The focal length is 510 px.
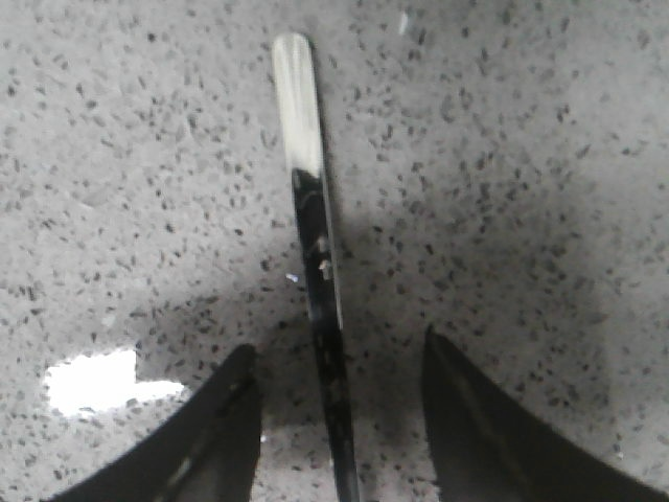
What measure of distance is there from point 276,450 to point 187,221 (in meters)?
0.060

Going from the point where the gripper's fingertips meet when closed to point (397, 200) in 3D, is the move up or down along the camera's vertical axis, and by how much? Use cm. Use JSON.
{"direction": "up", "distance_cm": 4.1}

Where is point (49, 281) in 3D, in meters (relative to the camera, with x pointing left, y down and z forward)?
(0.067, 0.010, 0.124)

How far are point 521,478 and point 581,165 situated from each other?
0.082 m

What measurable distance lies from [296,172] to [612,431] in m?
0.100

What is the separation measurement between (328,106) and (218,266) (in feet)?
0.151

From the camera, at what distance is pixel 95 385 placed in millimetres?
126

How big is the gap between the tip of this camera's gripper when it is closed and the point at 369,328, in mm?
15

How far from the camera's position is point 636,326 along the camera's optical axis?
0.411 ft

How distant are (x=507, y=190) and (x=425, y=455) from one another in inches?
2.66

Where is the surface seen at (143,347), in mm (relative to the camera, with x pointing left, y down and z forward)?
(45, 26, 126)

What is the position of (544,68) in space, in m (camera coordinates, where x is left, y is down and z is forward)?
(-0.049, -0.039, 0.120)

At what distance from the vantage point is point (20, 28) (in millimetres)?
119

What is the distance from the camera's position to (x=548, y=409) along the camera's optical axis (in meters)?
0.127

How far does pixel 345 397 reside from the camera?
4.92 inches

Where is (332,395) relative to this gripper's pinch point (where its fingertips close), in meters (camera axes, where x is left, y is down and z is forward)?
(0.003, 0.006, 0.008)

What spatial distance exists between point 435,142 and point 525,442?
0.070 meters

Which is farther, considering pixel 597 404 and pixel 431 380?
pixel 597 404

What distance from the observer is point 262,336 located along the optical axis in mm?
125

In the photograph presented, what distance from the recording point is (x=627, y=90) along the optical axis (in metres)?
0.120

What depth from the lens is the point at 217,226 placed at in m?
0.123

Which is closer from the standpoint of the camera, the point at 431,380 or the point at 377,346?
the point at 431,380

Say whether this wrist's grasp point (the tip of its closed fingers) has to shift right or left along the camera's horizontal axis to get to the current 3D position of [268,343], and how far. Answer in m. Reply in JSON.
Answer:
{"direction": "left", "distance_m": 0.018}

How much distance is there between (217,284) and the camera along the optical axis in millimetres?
124
